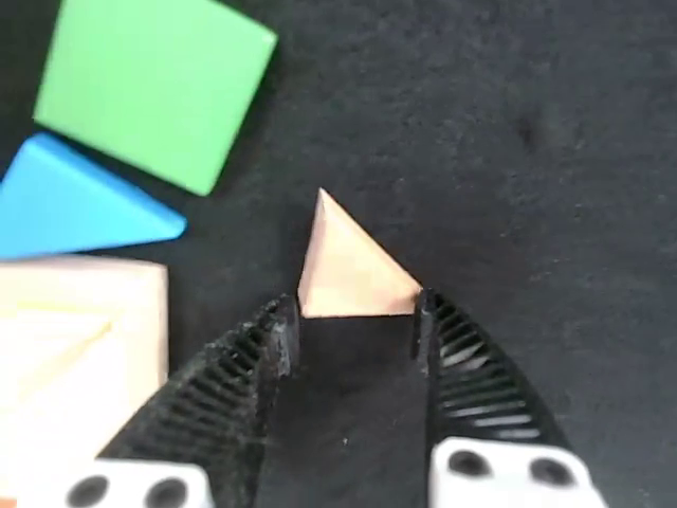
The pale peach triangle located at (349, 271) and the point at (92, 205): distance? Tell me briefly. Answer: About 62mm.
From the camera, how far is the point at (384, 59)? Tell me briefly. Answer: Looks like 111mm.
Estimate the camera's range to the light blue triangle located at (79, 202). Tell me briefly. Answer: Roughly 108mm.
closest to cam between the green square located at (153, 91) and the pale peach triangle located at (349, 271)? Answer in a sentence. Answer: The closer one is the green square.
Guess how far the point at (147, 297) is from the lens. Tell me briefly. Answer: Around 125mm.
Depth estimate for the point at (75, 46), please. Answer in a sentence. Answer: The camera is 93mm from the point at (75, 46).
